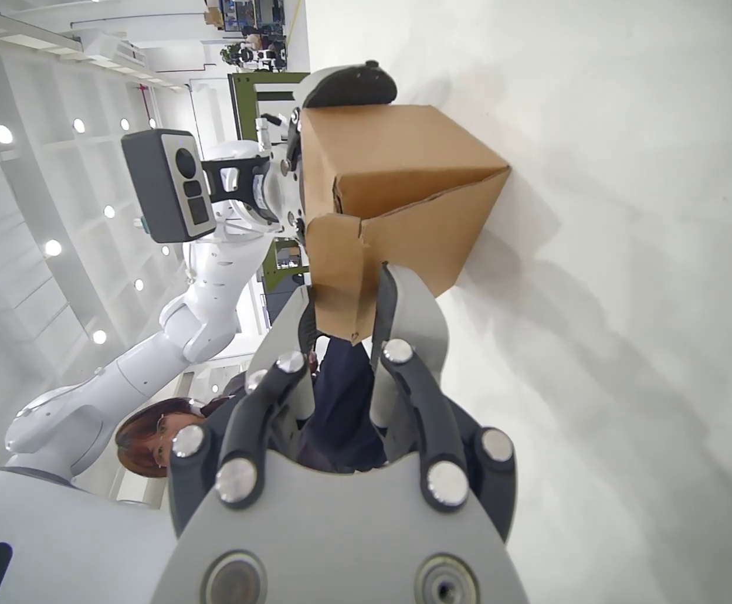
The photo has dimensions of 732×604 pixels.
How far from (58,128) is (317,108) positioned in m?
6.009

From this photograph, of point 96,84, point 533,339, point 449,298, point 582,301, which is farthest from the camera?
point 96,84

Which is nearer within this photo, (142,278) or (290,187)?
(290,187)

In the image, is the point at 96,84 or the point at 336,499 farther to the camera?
the point at 96,84

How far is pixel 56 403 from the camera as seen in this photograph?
1.316 feet

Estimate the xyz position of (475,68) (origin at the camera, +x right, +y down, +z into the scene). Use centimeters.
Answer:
(5.2, -11.1, 12.4)

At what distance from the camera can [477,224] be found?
13.9 cm

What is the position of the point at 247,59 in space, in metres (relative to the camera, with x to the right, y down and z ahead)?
(-1.957, -4.001, 4.142)

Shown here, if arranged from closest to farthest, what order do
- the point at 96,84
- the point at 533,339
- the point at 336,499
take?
the point at 336,499 → the point at 533,339 → the point at 96,84

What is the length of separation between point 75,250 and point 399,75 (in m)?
5.423

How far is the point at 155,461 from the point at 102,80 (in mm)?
6880

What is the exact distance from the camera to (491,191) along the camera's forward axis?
124 millimetres

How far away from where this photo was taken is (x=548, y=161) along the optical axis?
0.101 meters

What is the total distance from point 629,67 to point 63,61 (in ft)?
21.982

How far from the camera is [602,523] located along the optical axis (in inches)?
4.20

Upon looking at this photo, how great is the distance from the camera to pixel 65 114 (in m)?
3.482

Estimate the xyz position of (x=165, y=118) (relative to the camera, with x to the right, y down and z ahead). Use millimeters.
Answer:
(-4322, -3949, 5390)

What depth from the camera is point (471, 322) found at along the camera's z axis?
0.565 ft

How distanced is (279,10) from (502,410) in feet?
19.009

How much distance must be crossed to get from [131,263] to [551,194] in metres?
6.299

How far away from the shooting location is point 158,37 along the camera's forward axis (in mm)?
3958

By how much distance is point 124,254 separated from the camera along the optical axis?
4.518 m

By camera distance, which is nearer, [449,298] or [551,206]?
[551,206]
